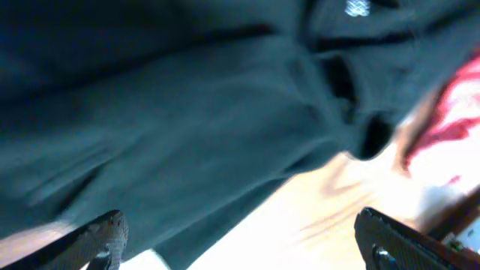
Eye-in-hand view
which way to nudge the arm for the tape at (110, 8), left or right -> tape not visible
